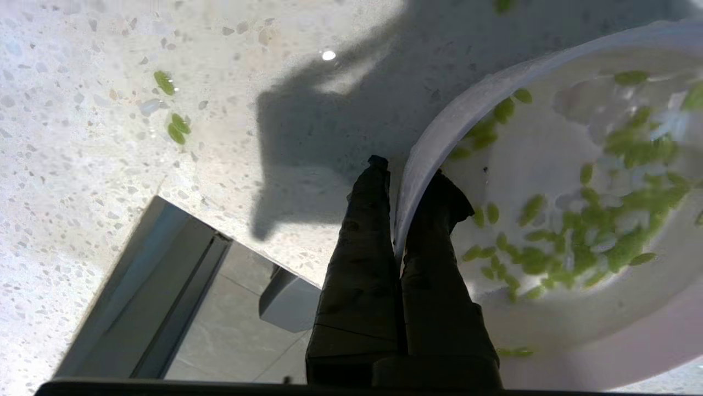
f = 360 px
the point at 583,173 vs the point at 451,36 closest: the point at 451,36
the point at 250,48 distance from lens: 11.7 cm
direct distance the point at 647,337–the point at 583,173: 7.2 cm
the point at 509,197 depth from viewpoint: 13.8 cm
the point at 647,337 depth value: 14.1 cm
